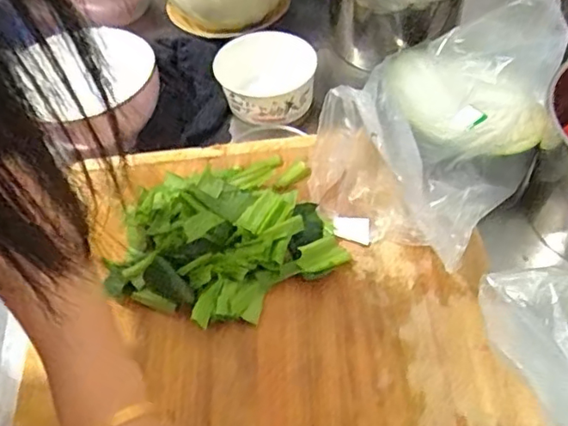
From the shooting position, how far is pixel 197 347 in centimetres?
44.9

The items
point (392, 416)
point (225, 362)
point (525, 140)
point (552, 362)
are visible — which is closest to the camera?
point (552, 362)

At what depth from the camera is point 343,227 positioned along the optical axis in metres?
0.498

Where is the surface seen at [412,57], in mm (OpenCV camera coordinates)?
(129, -154, 565)

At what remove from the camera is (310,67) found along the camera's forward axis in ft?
1.925

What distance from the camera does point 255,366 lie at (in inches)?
16.76

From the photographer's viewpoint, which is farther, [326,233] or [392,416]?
[326,233]

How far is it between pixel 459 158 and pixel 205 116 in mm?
305

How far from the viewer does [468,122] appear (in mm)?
470

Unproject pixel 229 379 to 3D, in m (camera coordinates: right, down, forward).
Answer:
(-0.040, 0.125, 0.425)

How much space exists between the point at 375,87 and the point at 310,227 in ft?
0.428

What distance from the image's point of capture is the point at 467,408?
38.6 centimetres

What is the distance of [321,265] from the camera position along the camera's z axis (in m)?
0.461

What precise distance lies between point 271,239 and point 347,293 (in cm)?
7.6

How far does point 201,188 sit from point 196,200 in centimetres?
1.2

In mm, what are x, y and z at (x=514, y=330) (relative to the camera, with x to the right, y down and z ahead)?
(151, 77, 353)

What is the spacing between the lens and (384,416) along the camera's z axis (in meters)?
0.392

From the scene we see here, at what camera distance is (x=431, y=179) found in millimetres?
418

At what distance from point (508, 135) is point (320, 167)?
0.549ft

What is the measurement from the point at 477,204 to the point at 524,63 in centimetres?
16.8

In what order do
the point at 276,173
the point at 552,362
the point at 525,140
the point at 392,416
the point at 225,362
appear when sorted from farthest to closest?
the point at 276,173 > the point at 525,140 > the point at 225,362 > the point at 392,416 > the point at 552,362

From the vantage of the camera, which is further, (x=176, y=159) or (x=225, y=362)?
(x=176, y=159)

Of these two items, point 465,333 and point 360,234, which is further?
point 360,234
